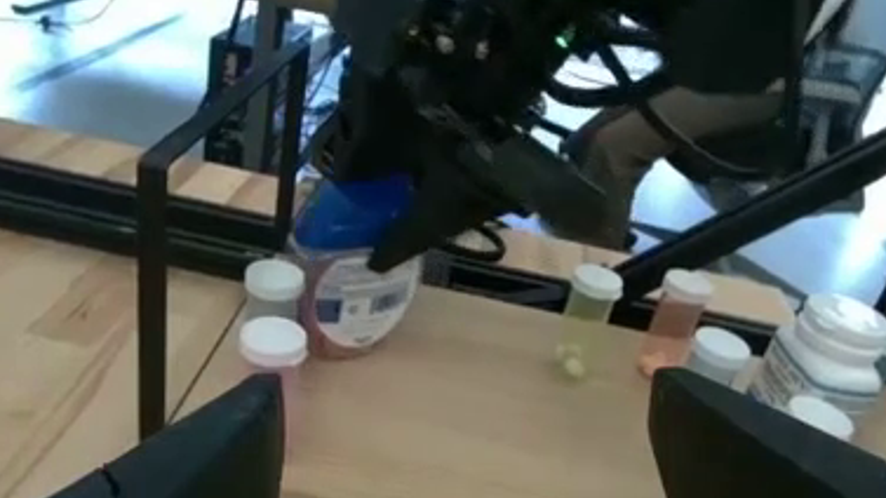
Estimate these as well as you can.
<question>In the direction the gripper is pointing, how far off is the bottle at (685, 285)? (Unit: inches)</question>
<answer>11.4 in</answer>
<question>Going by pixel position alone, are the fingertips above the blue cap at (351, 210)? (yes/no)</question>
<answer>no</answer>
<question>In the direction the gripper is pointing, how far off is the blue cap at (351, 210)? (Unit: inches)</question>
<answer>10.0 in</answer>
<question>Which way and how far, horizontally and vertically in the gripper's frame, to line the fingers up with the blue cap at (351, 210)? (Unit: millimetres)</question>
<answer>left by 33 mm and down by 41 mm</answer>
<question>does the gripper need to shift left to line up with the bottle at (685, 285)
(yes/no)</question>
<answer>no</answer>
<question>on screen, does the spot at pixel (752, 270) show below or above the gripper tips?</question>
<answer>above</answer>
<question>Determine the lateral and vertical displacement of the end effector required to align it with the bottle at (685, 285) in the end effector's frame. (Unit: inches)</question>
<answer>right by 5.7 in and down by 3.6 in</answer>
